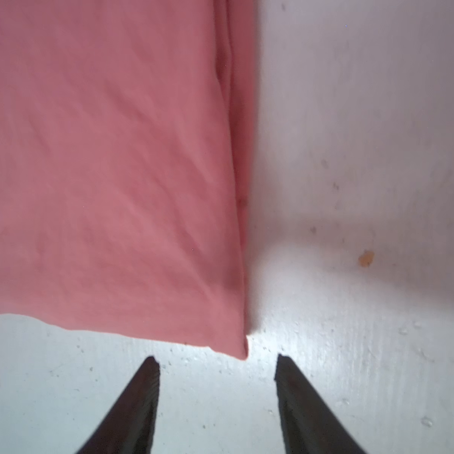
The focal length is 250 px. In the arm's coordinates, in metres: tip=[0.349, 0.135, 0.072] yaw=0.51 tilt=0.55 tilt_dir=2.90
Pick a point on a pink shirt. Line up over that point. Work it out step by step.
Pink shirt: pixel (84, 157)
Going straight down, the gripper lands at: (253, 309)
Gap right in the image ≈ -0.095 m
Gap up in the image ≈ 0.082 m
Image right, in the arm's axes = (cos(yaw), sin(yaw)) = (cos(0.51), sin(0.51)) = (0.873, 0.488)
Image up, in the arm's axes = (-sin(yaw), cos(yaw)) = (-0.488, 0.873)
Move = gap right × image right + gap up × image up = -0.095 × (0.873, 0.488) + 0.082 × (-0.488, 0.873) = (-0.123, 0.025) m
New position = tip + move = (0.349, 0.135) + (-0.123, 0.025) = (0.226, 0.160) m
Distance to move = √((-0.123)² + 0.025²) = 0.126 m
Already lined up (within 0.02 m)? 0.126 ≥ 0.02, so no
